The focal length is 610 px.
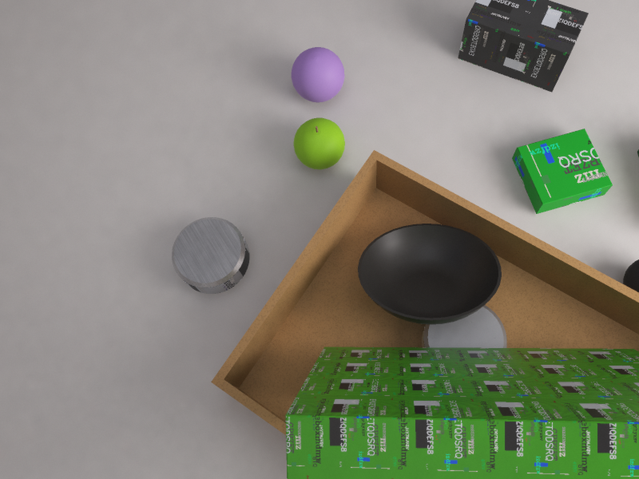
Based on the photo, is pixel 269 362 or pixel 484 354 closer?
pixel 484 354

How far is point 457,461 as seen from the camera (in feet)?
1.295

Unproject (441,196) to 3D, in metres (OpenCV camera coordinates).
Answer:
(0.130, -0.046, 0.647)

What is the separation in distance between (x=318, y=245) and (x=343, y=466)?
10.90 inches

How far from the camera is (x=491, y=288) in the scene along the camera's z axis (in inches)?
24.00

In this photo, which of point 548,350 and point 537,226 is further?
point 537,226

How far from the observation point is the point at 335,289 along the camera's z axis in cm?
69.2

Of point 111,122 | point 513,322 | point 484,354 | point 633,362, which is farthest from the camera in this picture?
point 111,122

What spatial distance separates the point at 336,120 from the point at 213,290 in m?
0.266

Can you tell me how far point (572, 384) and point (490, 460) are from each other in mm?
120

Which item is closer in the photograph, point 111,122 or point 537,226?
point 537,226

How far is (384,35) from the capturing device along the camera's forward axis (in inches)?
31.95

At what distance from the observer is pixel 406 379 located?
49.4 cm

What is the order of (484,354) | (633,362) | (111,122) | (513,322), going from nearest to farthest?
(633,362) < (484,354) < (513,322) < (111,122)

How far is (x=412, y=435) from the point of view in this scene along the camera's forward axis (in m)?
0.398

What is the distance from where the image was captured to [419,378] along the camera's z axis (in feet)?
1.634

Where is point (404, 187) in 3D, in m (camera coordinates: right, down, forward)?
(0.095, -0.059, 0.681)

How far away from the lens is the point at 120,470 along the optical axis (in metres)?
0.645

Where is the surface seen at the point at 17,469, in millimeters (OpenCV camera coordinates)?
(-326, 247, 654)

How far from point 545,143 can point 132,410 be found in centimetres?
55.6

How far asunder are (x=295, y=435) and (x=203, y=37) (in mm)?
608

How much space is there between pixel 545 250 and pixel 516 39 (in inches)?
10.33

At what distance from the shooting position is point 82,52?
2.766 ft
